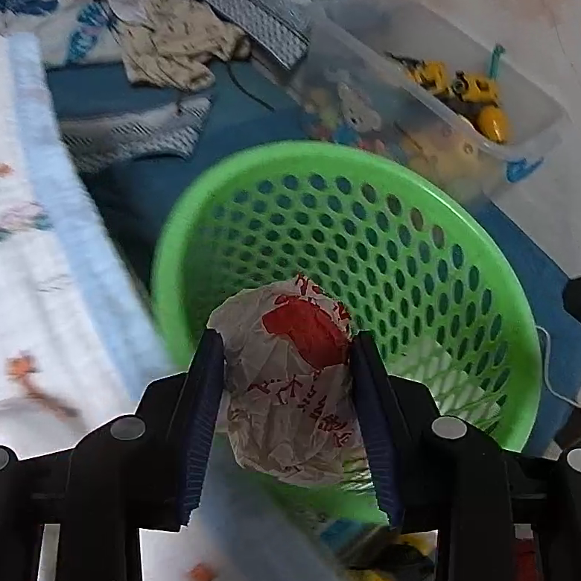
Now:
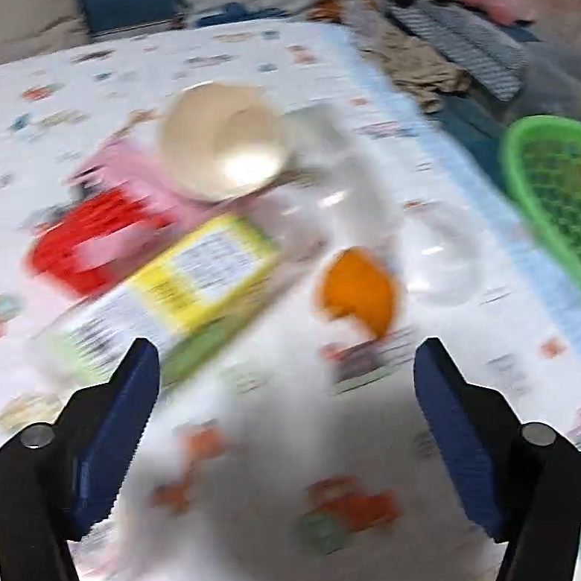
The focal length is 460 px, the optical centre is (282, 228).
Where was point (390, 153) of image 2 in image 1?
[13, 265]
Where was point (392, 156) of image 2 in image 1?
[13, 270]
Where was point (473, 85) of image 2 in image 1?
[255, 48]
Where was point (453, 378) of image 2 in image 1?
on the gripper
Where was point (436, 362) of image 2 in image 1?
on the gripper
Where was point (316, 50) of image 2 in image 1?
out of view
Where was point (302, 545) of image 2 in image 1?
out of view
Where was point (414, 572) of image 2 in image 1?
out of view
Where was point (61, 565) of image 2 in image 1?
on the gripper
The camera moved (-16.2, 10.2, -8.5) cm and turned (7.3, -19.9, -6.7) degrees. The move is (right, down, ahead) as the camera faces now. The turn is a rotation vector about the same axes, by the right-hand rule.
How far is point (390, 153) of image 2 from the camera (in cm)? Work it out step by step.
Match in image 1: (13, 265)
Lens distortion: too large to triangulate
Depth ≈ 36.1 cm
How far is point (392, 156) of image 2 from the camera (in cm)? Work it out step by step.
Match in image 1: (13, 270)
Lens distortion: too large to triangulate
Depth ≈ 35.7 cm
